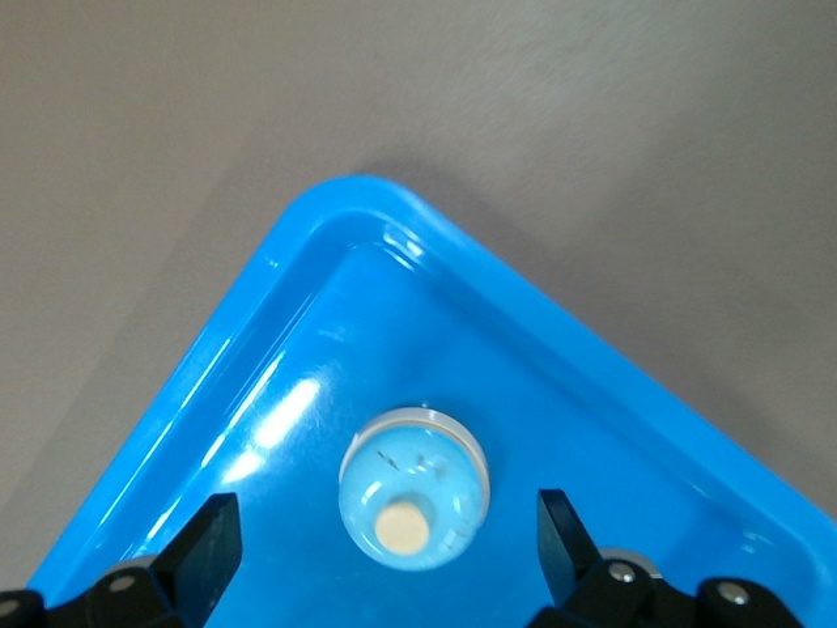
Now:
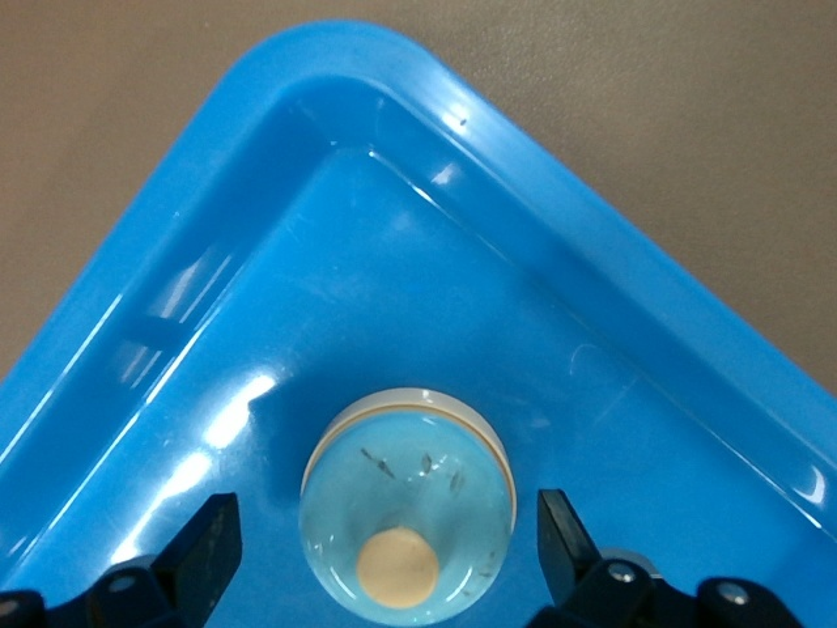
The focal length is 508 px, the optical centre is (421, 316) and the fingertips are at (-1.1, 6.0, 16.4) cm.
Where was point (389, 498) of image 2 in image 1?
[396, 484]
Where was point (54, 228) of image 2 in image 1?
[166, 300]
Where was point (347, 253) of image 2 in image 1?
[365, 314]
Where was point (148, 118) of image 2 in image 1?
[230, 224]
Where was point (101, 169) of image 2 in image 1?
[198, 259]
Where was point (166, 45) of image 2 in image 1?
[241, 174]
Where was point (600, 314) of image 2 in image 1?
[542, 359]
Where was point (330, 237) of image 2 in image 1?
[353, 303]
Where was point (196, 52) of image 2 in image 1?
[261, 178]
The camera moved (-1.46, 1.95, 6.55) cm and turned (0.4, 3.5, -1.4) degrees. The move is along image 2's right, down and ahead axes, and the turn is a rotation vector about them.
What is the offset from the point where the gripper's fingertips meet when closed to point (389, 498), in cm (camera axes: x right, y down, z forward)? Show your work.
Same point in image 1: (396, 484)
Lens distortion: small
Corrected for the turn = (396, 484) rotated by (-0.4, -3.5, 1.4) degrees = (360, 488)
Parallax in x = 360 − 389 = -29 px
Pixels from centre = 360 − 421 = -61 px
Depth = (focal length × move right − pixels from centre × move ahead) ÷ parallax = (508 × (-1.46) − (-61) × 6.55) ÷ (-29) = (-741.68 − (-399.55)) ÷ (-29) = -342.13 ÷ (-29) = 11.8 cm
Right of the camera = (x − centre x) × depth ÷ focal length = (389 − 421) × 11.8 ÷ 508 = -0.7 cm
Down from the camera = (y − centre y) × depth ÷ focal length = (498 − 316) × 11.8 ÷ 508 = 4.2 cm
From the fingertips = (right, down, depth) − fingertips = (-0.7, 4.2, 11.8) − (-1.1, 6.0, 16.4) = (0.4, -1.8, -4.6) cm
Would the fingertips close on that exact spot? no
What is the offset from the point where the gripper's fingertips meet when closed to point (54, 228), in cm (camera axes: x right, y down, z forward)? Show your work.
Same point in image 1: (166, 300)
Lens distortion: small
Corrected for the turn = (166, 300) rotated by (-0.4, -3.5, 1.4) degrees = (126, 296)
Parallax in x = 126 − 54 = 72 px
Pixels from centre = 126 − 421 = -295 px
Depth = (focal length × move right − pixels from centre × move ahead) ÷ parallax = (508 × (-1.46) − (-295) × 6.55) ÷ 72 = (-741.68 − (-1932.25)) ÷ 72 = 1190.57 ÷ 72 = 16.5 cm
Right of the camera ≈ -12.1 cm
Down from the camera ≈ -2.9 cm
From the fingertips = (right, down, depth) − fingertips = (-12.1, -2.9, 16.5) − (-1.1, 6.0, 16.4) = (-11.0, -8.9, 0.1) cm
Would the fingertips close on that exact spot? no
